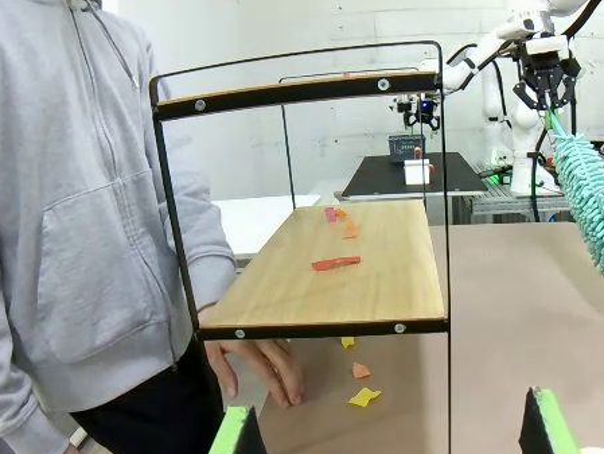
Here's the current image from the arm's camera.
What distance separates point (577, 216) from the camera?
about 69.1 centimeters

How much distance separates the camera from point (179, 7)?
about 256.9 centimeters

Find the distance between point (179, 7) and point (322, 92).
about 262.8 centimeters

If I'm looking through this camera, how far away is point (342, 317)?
about 37.3 centimeters

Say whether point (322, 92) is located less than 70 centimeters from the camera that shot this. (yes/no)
yes

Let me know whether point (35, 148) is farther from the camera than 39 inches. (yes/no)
no

